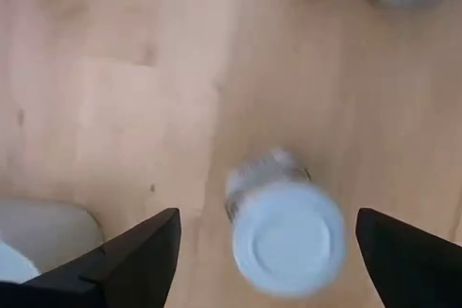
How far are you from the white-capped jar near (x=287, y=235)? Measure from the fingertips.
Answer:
I estimate 1 centimetre.
